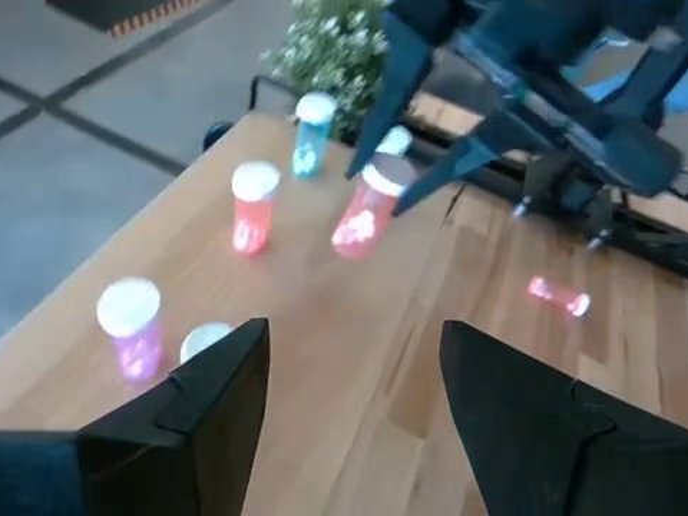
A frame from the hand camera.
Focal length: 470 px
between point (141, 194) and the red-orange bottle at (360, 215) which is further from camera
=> Point (141, 194)
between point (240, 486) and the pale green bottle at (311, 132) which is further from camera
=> The pale green bottle at (311, 132)
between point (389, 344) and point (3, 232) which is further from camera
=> Point (3, 232)
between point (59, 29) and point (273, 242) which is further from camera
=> Point (59, 29)
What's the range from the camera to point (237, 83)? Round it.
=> 214 cm
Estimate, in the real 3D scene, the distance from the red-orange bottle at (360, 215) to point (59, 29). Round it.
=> 247 cm
